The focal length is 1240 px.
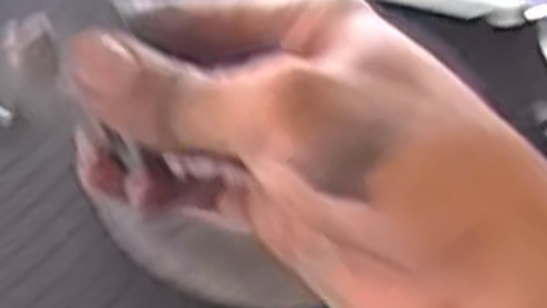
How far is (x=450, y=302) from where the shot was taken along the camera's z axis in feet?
1.061

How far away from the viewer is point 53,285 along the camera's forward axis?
66.4 cm

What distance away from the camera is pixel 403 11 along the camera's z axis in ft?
2.674

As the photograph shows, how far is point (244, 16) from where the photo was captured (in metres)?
0.363

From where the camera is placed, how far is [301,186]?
31.5 centimetres

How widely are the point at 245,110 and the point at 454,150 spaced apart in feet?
0.179

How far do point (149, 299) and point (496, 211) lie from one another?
385 millimetres

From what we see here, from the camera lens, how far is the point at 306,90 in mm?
315

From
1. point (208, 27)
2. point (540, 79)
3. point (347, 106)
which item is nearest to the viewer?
point (347, 106)

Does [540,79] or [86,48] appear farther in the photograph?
[540,79]

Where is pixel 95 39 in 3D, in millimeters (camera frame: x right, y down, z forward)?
(-49, -32, 343)

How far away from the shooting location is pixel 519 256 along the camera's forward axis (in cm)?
31.2

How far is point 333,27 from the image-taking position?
347mm

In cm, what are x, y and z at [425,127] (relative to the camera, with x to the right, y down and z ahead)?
(3.9, -0.7, 31.5)

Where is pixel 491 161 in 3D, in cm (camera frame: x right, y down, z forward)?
(5.6, 0.2, 31.5)

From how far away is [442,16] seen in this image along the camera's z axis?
2.666 ft

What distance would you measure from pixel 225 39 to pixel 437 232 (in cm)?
9.2

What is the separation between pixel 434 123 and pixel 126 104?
0.275 feet

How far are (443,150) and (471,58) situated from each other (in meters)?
0.485

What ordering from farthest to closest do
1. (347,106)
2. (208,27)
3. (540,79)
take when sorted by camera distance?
(540,79)
(208,27)
(347,106)

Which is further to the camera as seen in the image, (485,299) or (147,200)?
(147,200)

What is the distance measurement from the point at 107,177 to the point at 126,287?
29.5 centimetres
